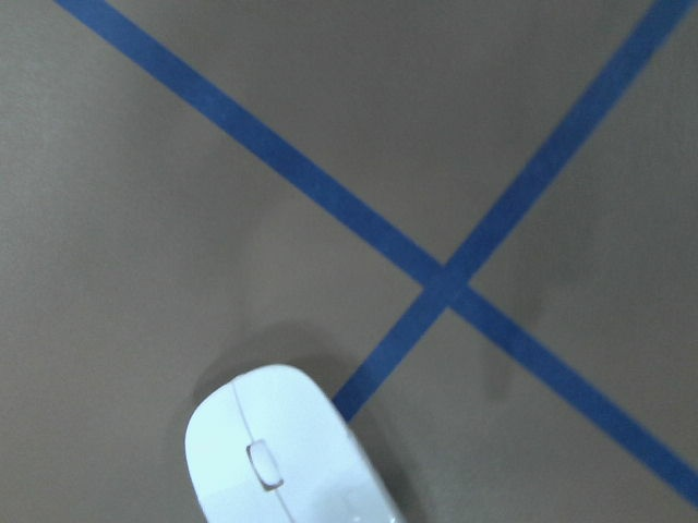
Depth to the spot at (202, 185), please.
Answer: 182 millimeters
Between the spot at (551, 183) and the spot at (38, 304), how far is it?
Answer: 194 millimeters
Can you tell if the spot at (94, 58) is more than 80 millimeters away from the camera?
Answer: yep
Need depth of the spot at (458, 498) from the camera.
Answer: 195 millimeters
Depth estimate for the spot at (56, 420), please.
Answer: 200 millimeters
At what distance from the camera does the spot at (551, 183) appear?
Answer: 174 millimeters
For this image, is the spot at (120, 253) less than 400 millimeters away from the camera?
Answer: yep
